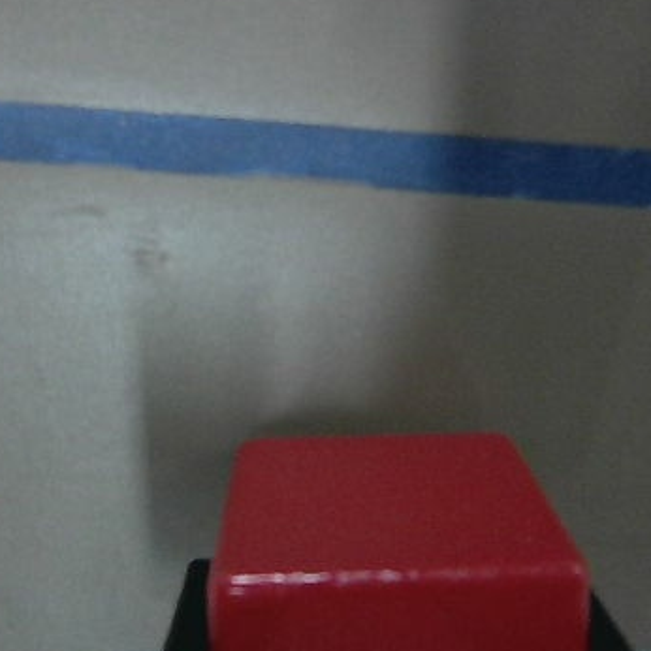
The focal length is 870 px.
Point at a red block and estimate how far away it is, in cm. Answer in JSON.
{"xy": [399, 580], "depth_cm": 11.5}
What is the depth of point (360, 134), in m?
0.151
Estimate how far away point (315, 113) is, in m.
0.151
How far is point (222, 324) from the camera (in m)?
0.158
